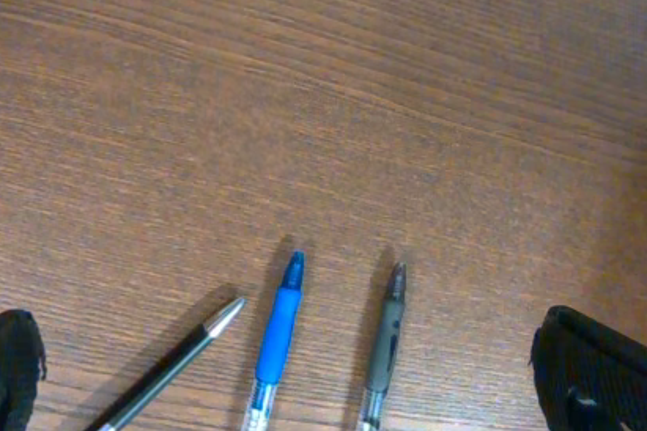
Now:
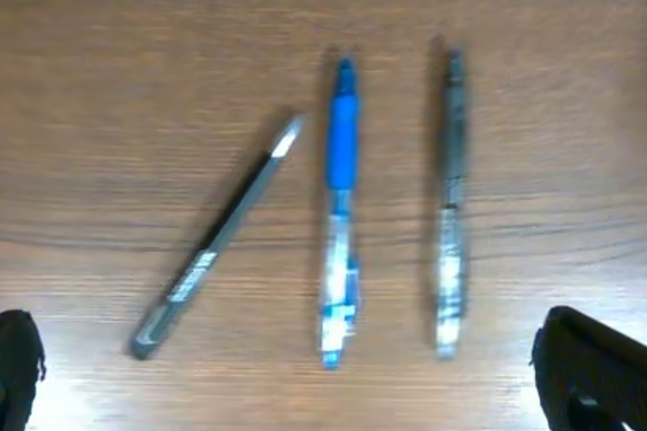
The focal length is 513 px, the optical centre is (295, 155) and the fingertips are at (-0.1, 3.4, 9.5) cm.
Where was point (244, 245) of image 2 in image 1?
[154, 422]
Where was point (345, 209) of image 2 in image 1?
[266, 404]
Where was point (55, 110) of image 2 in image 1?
out of view
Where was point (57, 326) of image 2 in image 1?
out of view
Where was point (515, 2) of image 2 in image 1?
[458, 233]
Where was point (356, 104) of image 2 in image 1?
[299, 297]
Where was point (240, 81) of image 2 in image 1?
[192, 250]
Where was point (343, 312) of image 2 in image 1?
out of view
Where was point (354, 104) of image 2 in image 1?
[298, 297]
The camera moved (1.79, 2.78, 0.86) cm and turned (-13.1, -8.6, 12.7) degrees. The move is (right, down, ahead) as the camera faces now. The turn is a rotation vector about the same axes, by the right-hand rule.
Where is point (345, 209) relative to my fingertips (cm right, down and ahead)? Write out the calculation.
Match in image 1: (266, 404)
Lens distortion: small
Without the rotation = (266, 404) rotated by (13.1, 8.6, -12.7) degrees = (382, 266)
Disparity in y = 266 - 209 = 57 px
Pixels from centre = 266 - 155 = 111 px
Depth = (focal length × move down - pixels from centre × move ahead) / disparity = (513 × 2.78 - 111 × 0.86) / 57 = (1426.14 - 95.46) / 57 = 1330.68 / 57 = 23.3 cm
Right of the camera = (x - centre x) × depth / focal length = (345 - 295) × 23.3 / 513 = 2.3 cm
Down from the camera = (y - centre y) × depth / focal length = (209 - 155) × 23.3 / 513 = 2.5 cm
From the fingertips = (right, down, depth) - fingertips = (2.3, 2.5, 23.3) - (-0.1, 3.4, 9.5) = (2.4, -0.9, 13.8) cm
Between the fingers? no
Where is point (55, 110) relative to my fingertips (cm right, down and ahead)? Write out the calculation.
Match in image 1: out of view, so can't triangulate
Estimated depth ≈ 23.2 cm
Right of the camera = (x - centre x) × depth / focal length = (55 - 295) × 23.2 / 513 = -10.9 cm
Down from the camera = (y - centre y) × depth / focal length = (110 - 155) × 23.2 / 513 = -2.0 cm
From the fingertips = (right, down, depth) - fingertips = (-10.9, -2.0, 23.2) - (-0.1, 3.4, 9.5) = (-10.8, -5.4, 13.7) cm
Between the fingers? no
